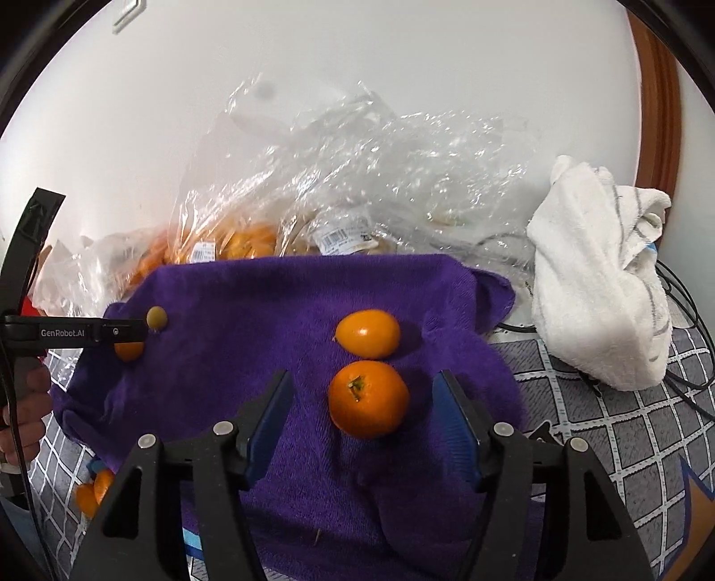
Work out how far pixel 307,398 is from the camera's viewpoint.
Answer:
About 16.2 centimetres.
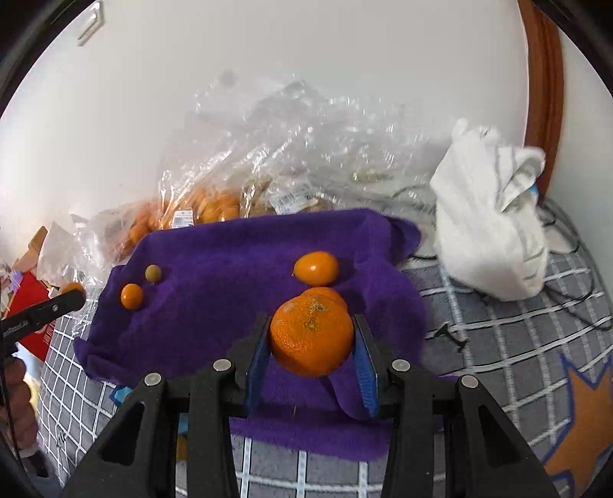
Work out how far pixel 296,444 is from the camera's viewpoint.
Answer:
About 12.1 centimetres.
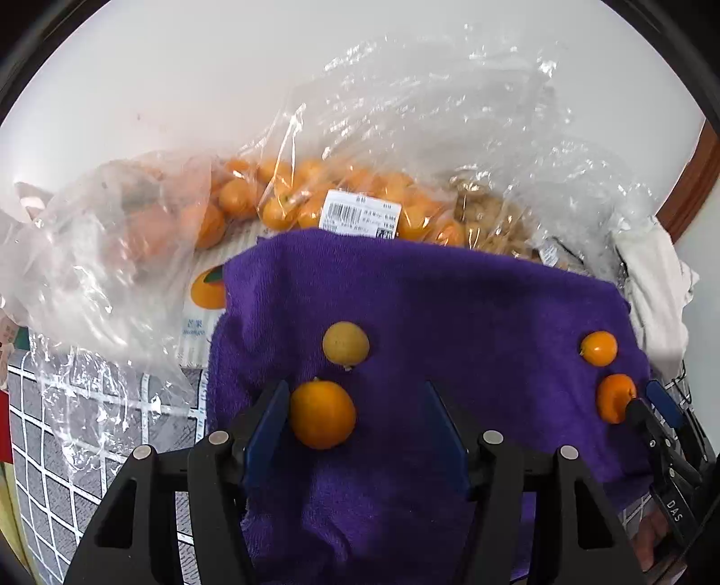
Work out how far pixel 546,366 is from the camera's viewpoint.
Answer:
About 17.4 centimetres.
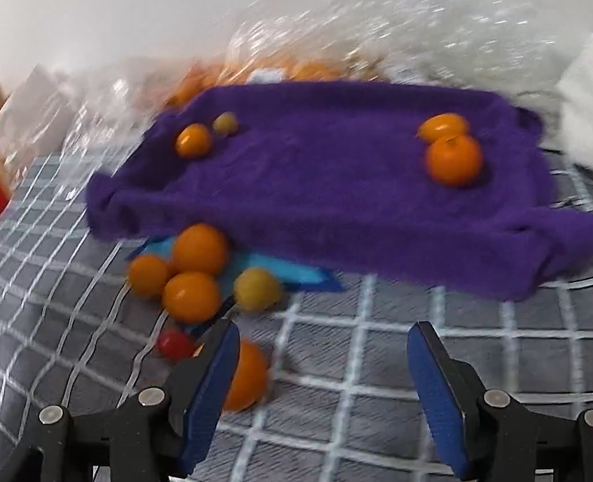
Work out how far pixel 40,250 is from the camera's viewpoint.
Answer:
About 30.2 centimetres.
